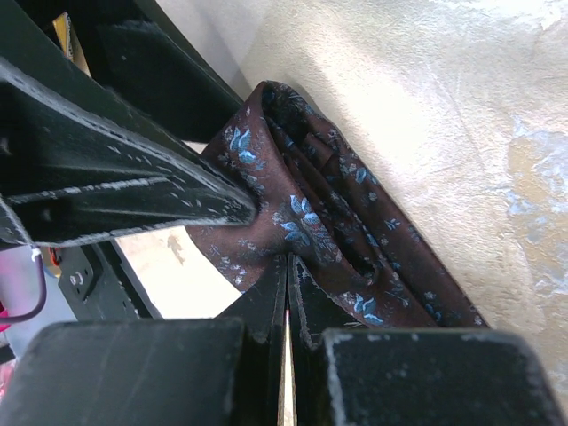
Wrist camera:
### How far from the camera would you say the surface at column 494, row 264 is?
I'd say 13 cm.

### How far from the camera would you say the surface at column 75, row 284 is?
I'd say 35 cm.

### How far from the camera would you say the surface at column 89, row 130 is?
I'd say 10 cm.

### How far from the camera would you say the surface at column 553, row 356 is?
I'd say 12 cm.

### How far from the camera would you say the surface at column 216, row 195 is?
I'd say 13 cm.

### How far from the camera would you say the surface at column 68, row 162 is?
I'd say 11 cm.

